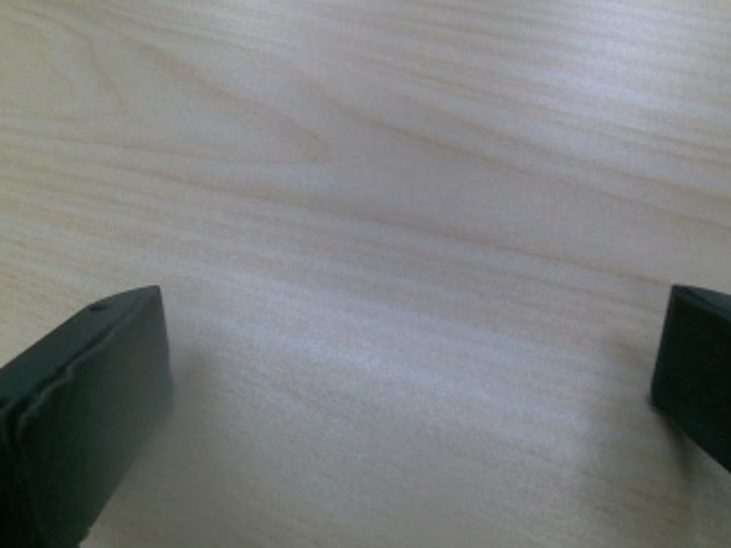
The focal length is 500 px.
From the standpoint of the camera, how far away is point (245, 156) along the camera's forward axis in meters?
0.152

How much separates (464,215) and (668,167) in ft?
0.210

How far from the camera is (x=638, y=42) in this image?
0.550 feet

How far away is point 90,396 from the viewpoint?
0.068 metres

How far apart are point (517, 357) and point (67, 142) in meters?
0.150

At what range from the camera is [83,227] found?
0.144m

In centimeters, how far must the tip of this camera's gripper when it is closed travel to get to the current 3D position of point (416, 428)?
3.2

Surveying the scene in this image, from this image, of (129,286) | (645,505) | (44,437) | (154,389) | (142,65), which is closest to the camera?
(44,437)

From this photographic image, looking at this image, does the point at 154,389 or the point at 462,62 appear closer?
the point at 154,389

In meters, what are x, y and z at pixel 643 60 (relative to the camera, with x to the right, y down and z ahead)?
(0.093, -0.071, 0.164)

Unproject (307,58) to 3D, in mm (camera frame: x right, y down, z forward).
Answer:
(-20, -73, 168)

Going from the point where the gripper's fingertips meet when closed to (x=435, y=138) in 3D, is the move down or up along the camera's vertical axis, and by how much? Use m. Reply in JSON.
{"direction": "up", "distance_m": 0.048}

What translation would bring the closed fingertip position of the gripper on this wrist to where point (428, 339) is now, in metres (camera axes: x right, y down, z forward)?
(0.007, 0.010, 0.015)

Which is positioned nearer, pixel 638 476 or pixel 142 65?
pixel 638 476

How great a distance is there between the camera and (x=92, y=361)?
6.8 cm

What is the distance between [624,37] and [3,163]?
0.207 meters

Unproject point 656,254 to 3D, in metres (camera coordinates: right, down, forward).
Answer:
(0.080, -0.005, 0.136)

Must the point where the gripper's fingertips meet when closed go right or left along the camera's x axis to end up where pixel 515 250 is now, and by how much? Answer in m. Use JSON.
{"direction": "right", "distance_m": 0.032}

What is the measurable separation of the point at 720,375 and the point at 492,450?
53 mm

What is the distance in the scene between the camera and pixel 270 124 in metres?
0.157

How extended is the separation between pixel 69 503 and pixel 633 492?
0.369 ft

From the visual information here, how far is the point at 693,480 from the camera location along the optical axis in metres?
0.113

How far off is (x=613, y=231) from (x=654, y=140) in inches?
1.45

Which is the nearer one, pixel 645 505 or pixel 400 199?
pixel 645 505

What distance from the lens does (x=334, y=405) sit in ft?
0.400

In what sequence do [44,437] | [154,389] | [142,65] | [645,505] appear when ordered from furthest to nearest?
[142,65]
[645,505]
[154,389]
[44,437]

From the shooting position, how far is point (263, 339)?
129 mm
